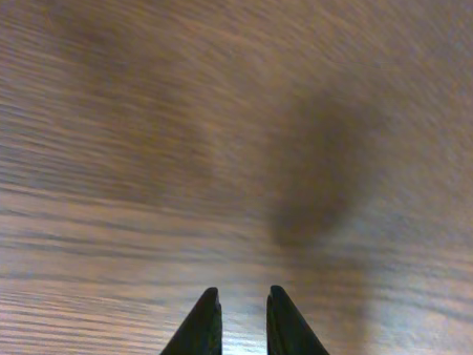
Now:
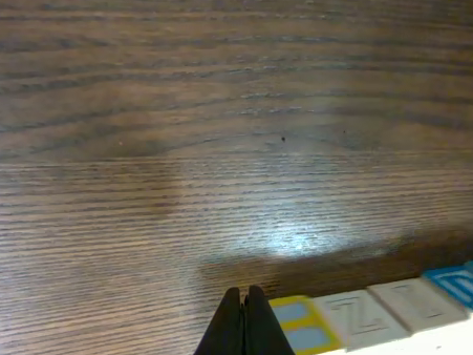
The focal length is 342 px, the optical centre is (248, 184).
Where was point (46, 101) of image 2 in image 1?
[191, 267]
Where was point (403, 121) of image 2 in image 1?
[427, 310]
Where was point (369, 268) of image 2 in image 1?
out of view
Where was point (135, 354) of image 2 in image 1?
out of view
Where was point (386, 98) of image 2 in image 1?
[417, 291]
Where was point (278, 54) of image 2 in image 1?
[348, 254]
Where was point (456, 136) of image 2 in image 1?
[466, 325]
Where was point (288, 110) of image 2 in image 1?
[347, 293]
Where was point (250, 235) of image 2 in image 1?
out of view
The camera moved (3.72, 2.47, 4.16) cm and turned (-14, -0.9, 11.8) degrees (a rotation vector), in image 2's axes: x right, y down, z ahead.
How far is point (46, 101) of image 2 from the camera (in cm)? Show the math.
In image 1: (191, 267)
Lens distortion: small
With the camera's turn undone = (191, 267) rotated by (14, 0.9, -11.8) degrees = (207, 191)
Disparity in x = 207 − 46 = 161 px
Pixels from centre = 207 − 248 = -41 px
Depth = (focal length × move right − pixels from centre × move ahead) / disparity = (342 × 3.72 − (-41) × 4.16) / 161 = (1272.24 − (-170.56)) / 161 = 1442.8 / 161 = 9.0 cm
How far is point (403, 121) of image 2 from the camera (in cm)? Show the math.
In image 1: (427, 310)
Lens distortion: small
With the camera's turn undone = (427, 310) rotated by (14, 0.9, -11.8) degrees = (439, 185)
Disparity in y = 185 − 121 = 64 px
Pixels from centre = 185 − 184 = 1 px
Depth = (focal length × move down − pixels from centre × move ahead) / disparity = (342 × 2.47 − 1 × 4.16) / 64 = (844.74 − 4.16) / 64 = 840.58 / 64 = 13.1 cm
